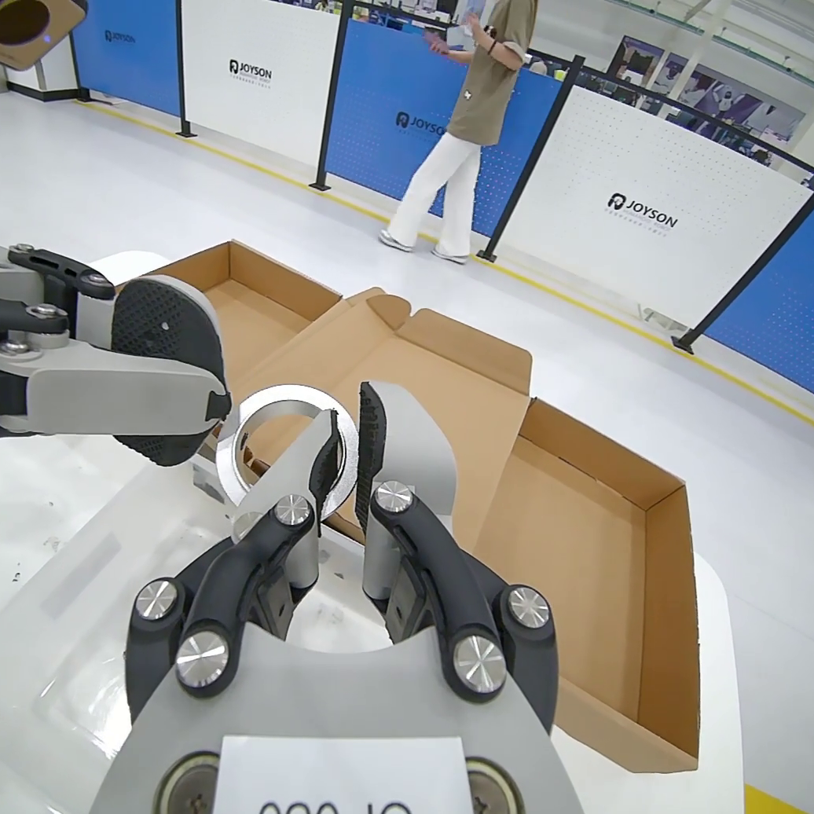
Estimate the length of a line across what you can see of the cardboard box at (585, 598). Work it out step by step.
True size ≈ 34.5 cm
Endpoints: (572, 418), (597, 751)
Apparent size = √((597 − 572)² + (751 − 418)²) = 334 px
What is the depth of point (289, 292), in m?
0.60
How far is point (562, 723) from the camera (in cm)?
29.7
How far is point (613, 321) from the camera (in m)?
2.46
